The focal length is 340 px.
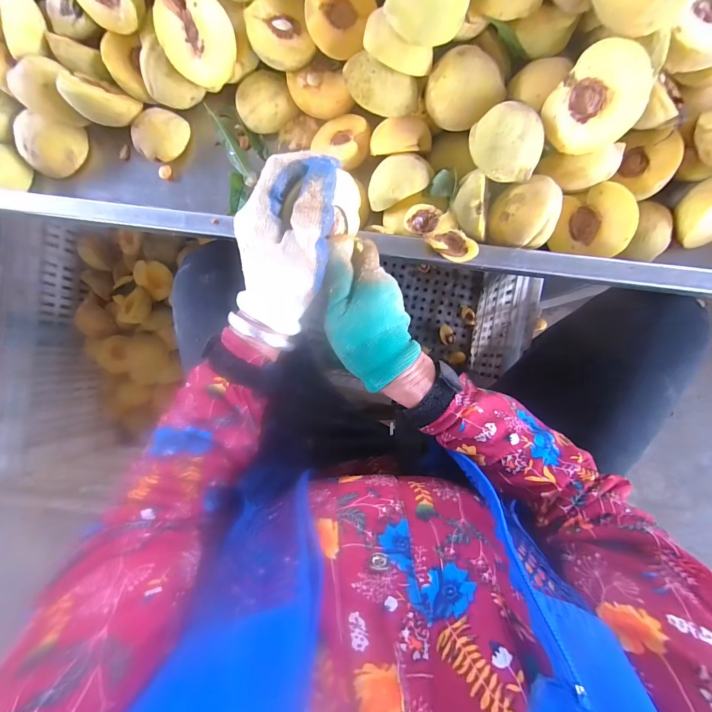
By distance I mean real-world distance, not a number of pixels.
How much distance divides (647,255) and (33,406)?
0.88m

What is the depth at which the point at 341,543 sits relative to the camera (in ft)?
0.72

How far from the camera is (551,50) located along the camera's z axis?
29.2 centimetres

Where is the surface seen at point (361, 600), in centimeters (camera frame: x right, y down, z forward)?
(0.3, 14.1, 19.4)

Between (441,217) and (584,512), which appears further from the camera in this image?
(441,217)

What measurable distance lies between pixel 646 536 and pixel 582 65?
35.1 cm

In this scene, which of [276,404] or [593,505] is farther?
[276,404]

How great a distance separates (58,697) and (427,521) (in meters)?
0.21

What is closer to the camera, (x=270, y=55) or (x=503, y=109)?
(x=503, y=109)

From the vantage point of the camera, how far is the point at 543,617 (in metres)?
0.17

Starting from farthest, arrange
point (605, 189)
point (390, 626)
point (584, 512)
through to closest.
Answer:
1. point (605, 189)
2. point (584, 512)
3. point (390, 626)

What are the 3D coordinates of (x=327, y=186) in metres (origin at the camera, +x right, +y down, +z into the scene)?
(-0.019, -0.111, 0.221)

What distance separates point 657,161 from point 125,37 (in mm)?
534

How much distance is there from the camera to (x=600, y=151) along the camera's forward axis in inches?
11.59

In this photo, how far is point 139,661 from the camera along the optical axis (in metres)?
0.17

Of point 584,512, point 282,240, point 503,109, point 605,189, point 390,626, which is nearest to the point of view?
point 390,626

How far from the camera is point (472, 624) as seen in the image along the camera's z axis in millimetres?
181

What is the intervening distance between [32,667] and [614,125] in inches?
19.74

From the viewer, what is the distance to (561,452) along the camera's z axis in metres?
0.27

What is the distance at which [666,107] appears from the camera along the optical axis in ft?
0.96

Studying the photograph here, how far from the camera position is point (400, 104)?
311 mm

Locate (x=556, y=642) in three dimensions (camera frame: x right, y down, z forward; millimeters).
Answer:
(96, 138, 162)

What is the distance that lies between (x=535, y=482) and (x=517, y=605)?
98mm
